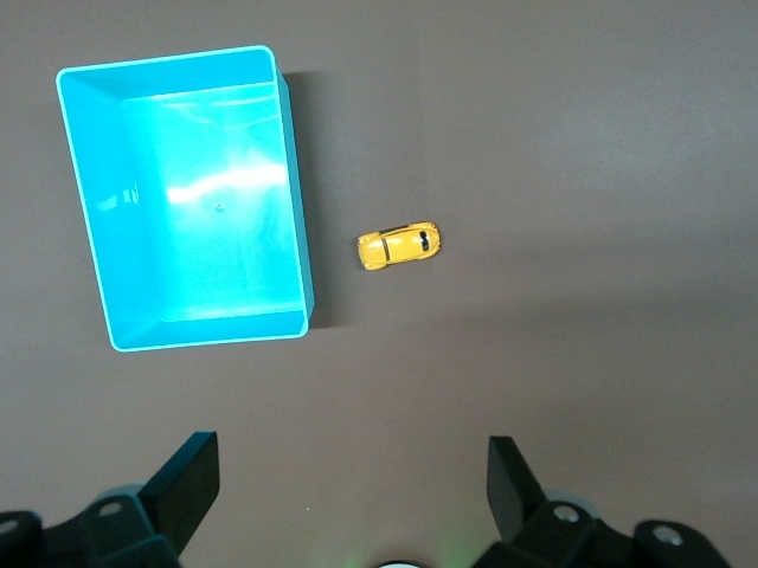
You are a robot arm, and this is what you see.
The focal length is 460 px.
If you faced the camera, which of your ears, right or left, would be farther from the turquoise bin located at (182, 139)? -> left
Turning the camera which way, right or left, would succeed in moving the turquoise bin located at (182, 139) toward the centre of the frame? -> left
